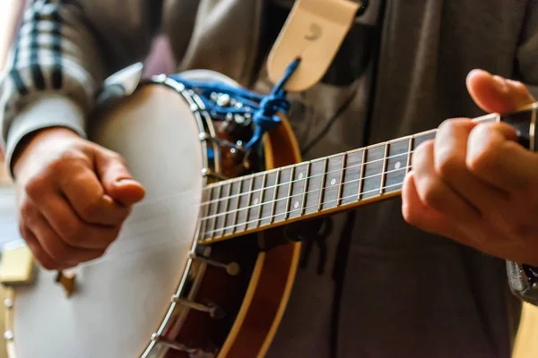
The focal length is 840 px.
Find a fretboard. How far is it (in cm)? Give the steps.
Pixel: (307, 188)
Edge pixels: (202, 220), (492, 118)
Size in the image = √((492 - 202)² + (220 - 118)²) = 307 px
Actual size ≈ 34.7 cm
Distance from the camera = focal length · actual size / size in the image = 840 · 34.7 / 307 = 94.9 cm
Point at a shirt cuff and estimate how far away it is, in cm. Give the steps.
Pixel: (43, 120)
Edge pixels: (5, 141), (76, 104)
Size in the image = √((76 - 5)² + (141 - 104)²) = 80 px
Actual size ≈ 11.4 cm
Distance from the camera = focal length · actual size / size in the image = 840 · 11.4 / 80 = 119.7 cm
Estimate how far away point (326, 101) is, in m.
1.131
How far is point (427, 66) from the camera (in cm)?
106.2
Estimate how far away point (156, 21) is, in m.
1.363
